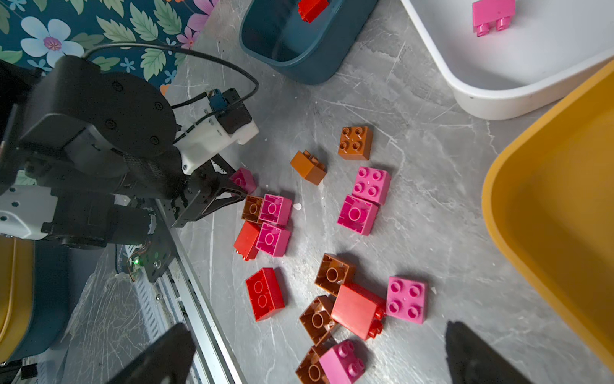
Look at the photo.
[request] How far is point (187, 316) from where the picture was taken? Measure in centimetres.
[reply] It's 39.5 cm away.
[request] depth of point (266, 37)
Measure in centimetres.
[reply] Its depth is about 40.1 cm.
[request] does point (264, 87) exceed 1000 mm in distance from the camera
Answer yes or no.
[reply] no
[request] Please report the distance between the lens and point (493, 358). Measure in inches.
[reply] The depth is 2.9 in.
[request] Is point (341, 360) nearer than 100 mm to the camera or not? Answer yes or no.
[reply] no
